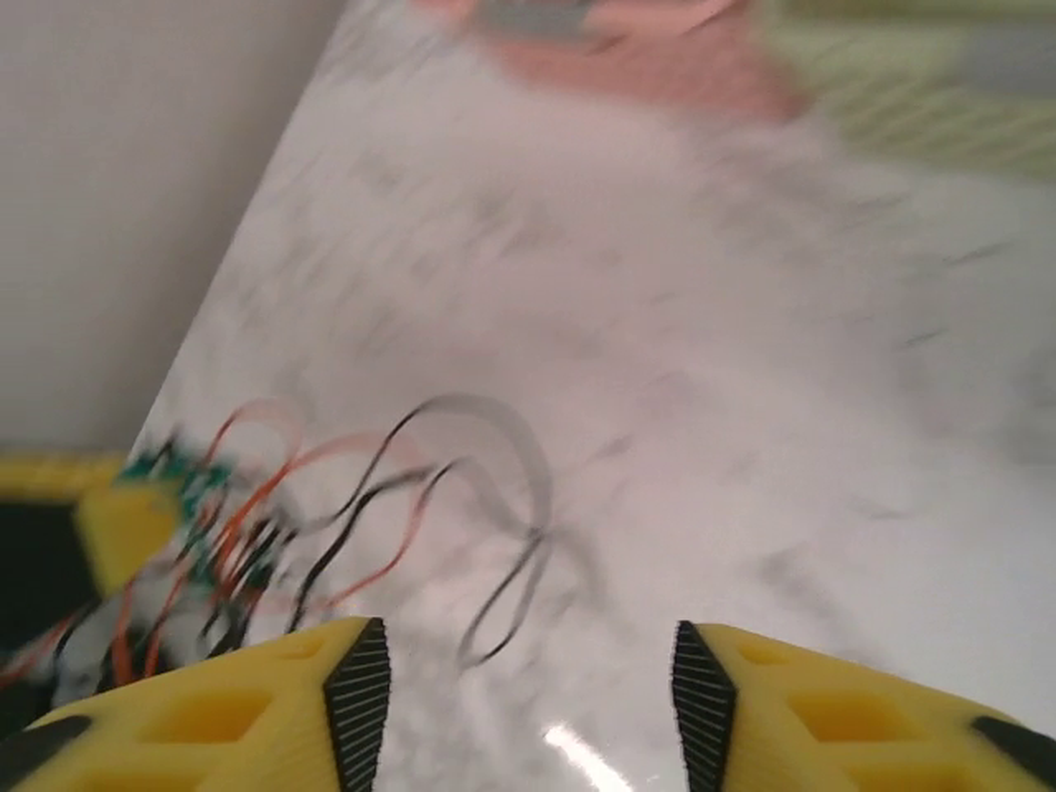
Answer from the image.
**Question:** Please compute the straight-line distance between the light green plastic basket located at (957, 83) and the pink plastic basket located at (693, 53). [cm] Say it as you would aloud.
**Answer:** Eleven centimetres.

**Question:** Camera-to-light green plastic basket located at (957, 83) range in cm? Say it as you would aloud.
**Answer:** Seventeen centimetres.

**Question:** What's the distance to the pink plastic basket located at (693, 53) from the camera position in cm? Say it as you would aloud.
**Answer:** Twenty-five centimetres.

